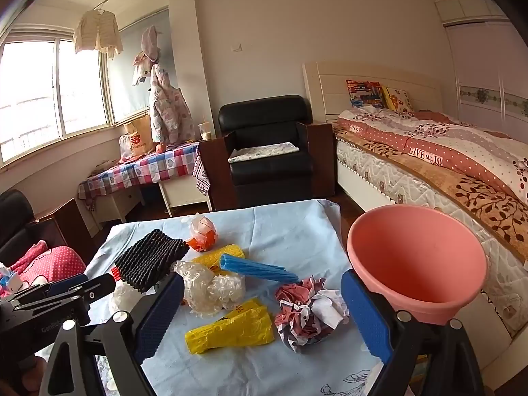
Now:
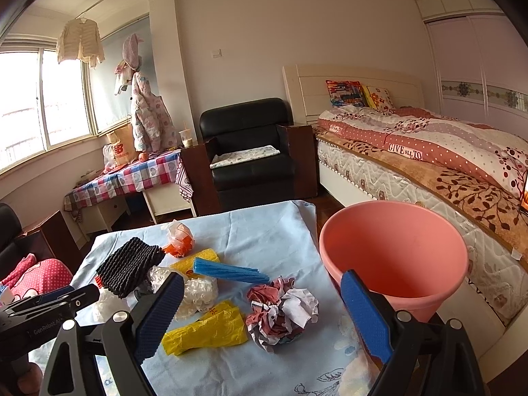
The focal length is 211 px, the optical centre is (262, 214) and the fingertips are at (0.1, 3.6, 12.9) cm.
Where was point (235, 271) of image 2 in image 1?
[264, 268]
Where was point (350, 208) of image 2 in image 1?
[375, 210]
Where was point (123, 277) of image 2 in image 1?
[144, 270]
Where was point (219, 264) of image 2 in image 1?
[247, 261]
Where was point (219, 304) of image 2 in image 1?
[246, 302]
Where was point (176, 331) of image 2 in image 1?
[202, 329]
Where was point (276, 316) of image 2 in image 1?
[308, 317]
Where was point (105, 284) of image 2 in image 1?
[124, 277]
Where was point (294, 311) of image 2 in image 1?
[325, 311]
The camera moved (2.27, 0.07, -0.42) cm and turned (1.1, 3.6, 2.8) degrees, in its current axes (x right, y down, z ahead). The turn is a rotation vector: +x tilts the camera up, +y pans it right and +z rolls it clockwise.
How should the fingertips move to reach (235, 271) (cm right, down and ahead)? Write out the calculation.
In image 1: (264, 268)
Lens distortion: too large to triangulate
Depth ≈ 23.6 cm
Right of the camera ≈ -3.2 cm
Down from the camera ≈ 6.5 cm
From the fingertips = (right, down, depth) - fingertips = (-3.2, 6.5, 23.6) - (0.1, 3.6, 12.9) = (-3.3, 2.9, 10.7) cm
Between the fingers? no
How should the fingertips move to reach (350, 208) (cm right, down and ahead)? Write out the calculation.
In image 1: (375, 210)
Lens distortion: too large to triangulate
Depth ≈ 32.9 cm
Right of the camera ≈ 14.5 cm
Down from the camera ≈ -1.0 cm
From the fingertips = (right, down, depth) - fingertips = (14.5, -1.0, 32.9) - (0.1, 3.6, 12.9) = (14.4, -4.6, 20.0) cm
Between the fingers? no
